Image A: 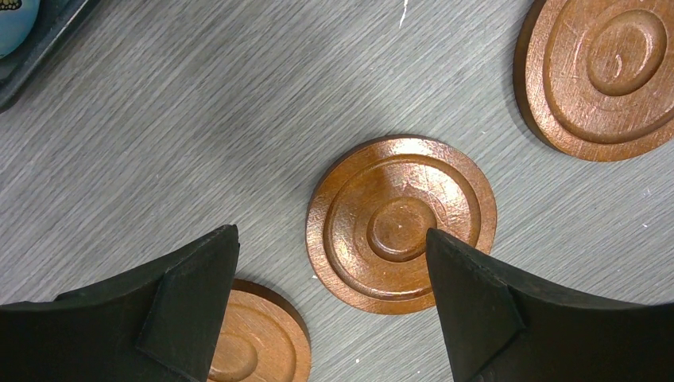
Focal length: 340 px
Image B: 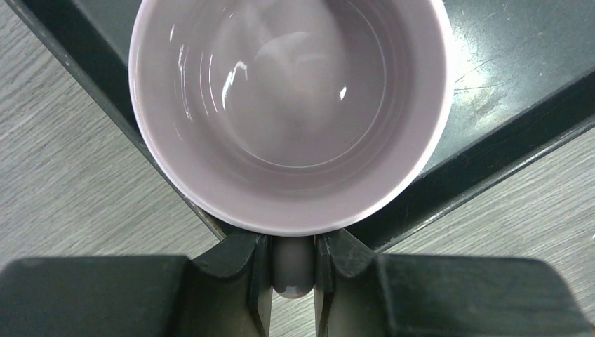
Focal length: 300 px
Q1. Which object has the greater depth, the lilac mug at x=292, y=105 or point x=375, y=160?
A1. the lilac mug at x=292, y=105

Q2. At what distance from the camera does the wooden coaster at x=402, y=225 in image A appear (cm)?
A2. ~19.8 cm

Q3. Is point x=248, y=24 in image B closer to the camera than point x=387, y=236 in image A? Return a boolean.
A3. true

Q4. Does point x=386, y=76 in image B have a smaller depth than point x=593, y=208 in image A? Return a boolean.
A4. true

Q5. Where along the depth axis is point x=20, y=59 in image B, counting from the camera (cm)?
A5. ~16.1 cm

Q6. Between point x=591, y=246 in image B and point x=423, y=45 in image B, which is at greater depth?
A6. point x=591, y=246 in image B

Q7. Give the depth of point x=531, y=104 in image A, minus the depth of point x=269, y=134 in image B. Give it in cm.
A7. 2.6 cm

